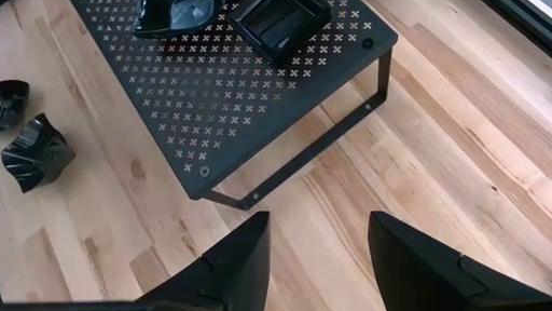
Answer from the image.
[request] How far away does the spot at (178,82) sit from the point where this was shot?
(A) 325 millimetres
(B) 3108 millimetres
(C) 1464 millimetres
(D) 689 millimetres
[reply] A
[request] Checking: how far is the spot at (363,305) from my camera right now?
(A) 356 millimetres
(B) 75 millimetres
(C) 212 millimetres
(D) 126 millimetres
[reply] A
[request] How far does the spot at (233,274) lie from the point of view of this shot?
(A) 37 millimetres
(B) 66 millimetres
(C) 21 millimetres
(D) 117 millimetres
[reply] B
